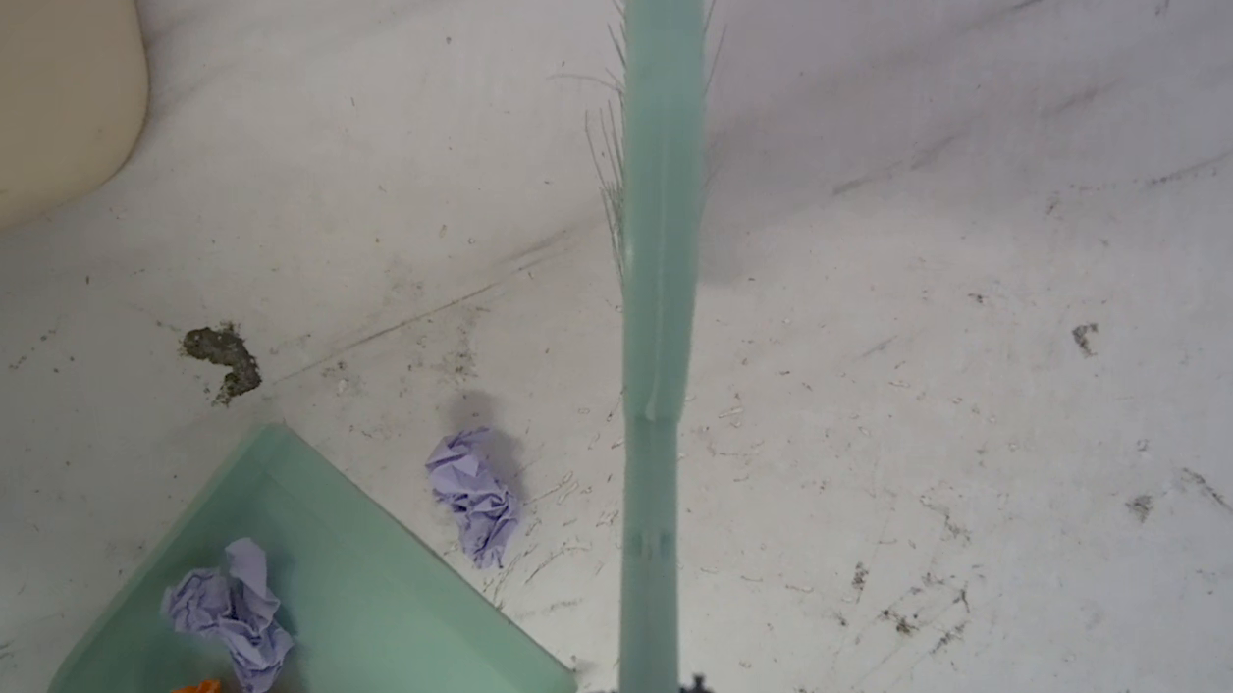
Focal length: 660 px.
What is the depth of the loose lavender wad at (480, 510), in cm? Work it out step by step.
Actual size ≈ 4.7 cm
Endpoints: (455, 434), (499, 567)
Size in pixels = √((499 - 455)² + (567 - 434)²) = 140 px
Depth = focal length × actual size / size in pixels = 660 × 4.7 / 140 = 22.2 cm
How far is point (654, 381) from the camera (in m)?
0.092
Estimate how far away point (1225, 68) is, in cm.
22.0
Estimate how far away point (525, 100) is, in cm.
23.5
